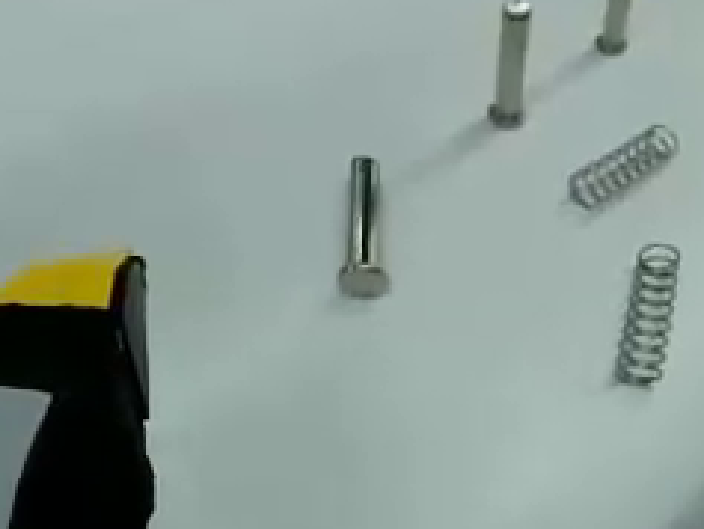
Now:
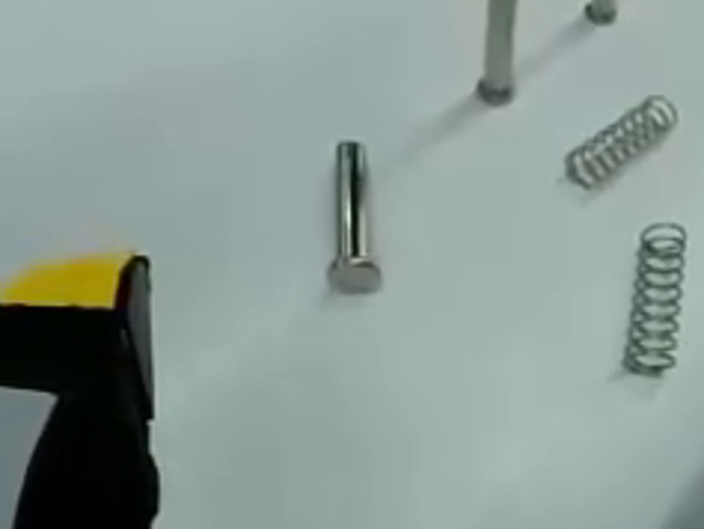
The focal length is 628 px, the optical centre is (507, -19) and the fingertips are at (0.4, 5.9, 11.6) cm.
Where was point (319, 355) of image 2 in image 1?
[324, 362]
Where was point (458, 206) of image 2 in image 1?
[465, 222]
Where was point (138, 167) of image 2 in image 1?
[154, 176]
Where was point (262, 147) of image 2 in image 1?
[279, 160]
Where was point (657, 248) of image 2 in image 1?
[652, 266]
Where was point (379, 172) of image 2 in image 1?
[391, 187]
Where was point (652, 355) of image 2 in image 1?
[641, 366]
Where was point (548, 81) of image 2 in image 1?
[557, 107]
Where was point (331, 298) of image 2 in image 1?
[338, 303]
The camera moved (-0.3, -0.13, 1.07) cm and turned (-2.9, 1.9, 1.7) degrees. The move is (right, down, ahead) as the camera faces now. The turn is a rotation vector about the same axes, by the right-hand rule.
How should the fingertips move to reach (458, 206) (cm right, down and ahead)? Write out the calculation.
In image 1: (465, 222)
Lens distortion: too large to triangulate
Depth by eye: about 21.1 cm
Right of the camera: about -1.7 cm
Down from the camera: about 7.9 cm
From the fingertips = (right, down, depth) - fingertips = (-1.7, 7.9, 21.1) - (0.4, 5.9, 11.6) = (-2.1, 2.0, 9.5) cm
Would the fingertips close on that exact spot? no
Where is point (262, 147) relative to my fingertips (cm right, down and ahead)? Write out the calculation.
In image 1: (279, 160)
Lens distortion: too large to triangulate
Depth by eye: about 22.5 cm
Right of the camera: about -9.5 cm
Down from the camera: about 6.4 cm
From the fingertips = (right, down, depth) - fingertips = (-9.5, 6.4, 22.5) - (0.4, 5.9, 11.6) = (-9.9, 0.5, 10.9) cm
Would the fingertips close on that exact spot? no
